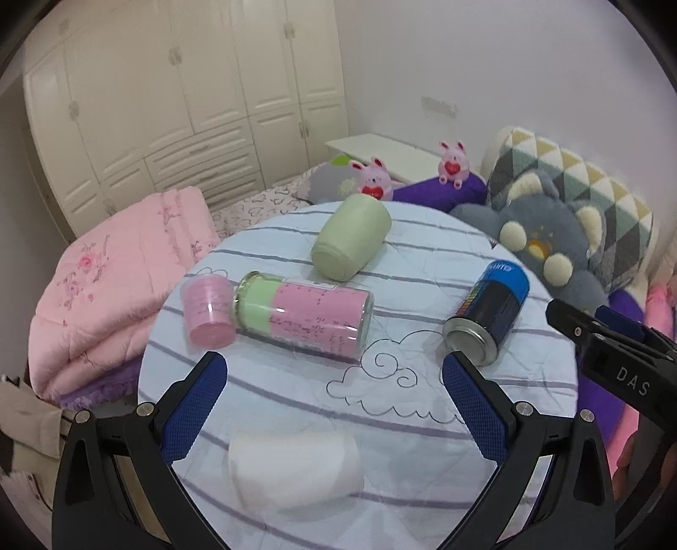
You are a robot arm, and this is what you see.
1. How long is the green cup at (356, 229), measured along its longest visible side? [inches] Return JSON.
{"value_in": 4.8}
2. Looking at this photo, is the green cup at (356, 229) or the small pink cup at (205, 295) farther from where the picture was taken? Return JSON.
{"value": "green cup"}
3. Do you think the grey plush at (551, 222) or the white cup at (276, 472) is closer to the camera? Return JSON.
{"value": "white cup"}
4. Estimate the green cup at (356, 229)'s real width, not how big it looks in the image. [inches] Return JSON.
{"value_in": 2.9}
